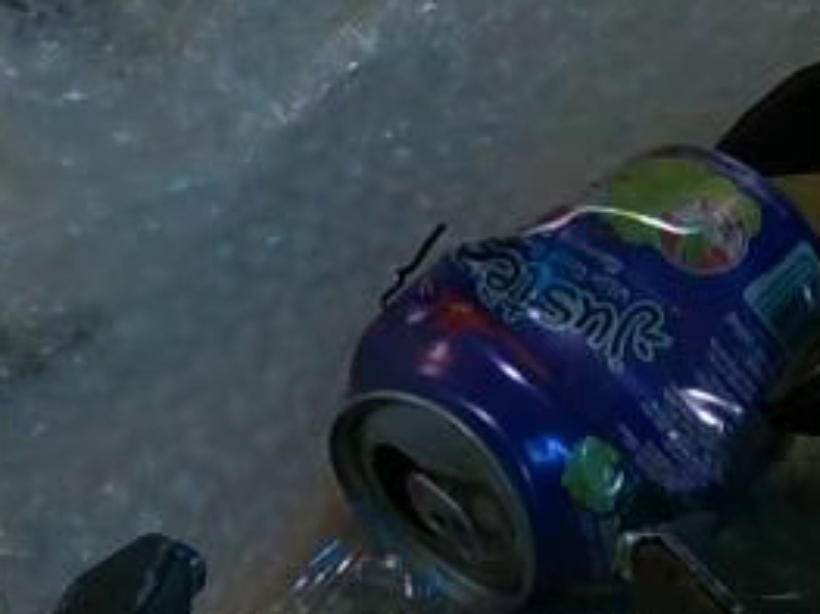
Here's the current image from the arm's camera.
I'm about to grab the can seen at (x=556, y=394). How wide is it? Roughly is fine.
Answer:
~0.07 m.
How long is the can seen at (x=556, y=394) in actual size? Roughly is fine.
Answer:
~0.11 m.
